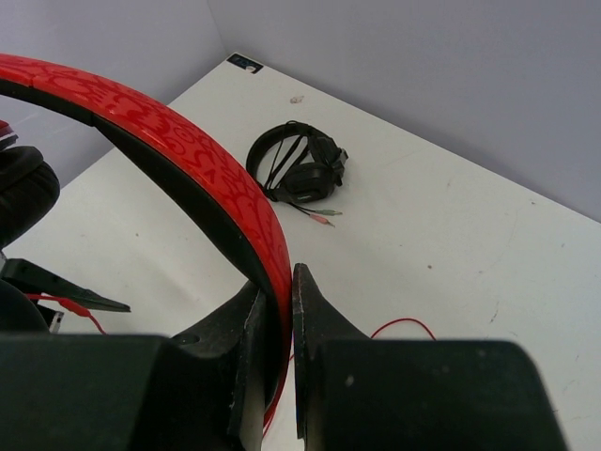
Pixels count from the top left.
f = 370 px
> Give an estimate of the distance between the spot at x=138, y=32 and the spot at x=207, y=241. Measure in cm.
approximately 49.2 cm
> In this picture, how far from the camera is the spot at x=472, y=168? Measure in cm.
approximately 64.5 cm
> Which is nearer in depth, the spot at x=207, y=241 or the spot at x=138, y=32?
the spot at x=207, y=241
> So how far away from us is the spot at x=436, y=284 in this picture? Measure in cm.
approximately 55.3 cm
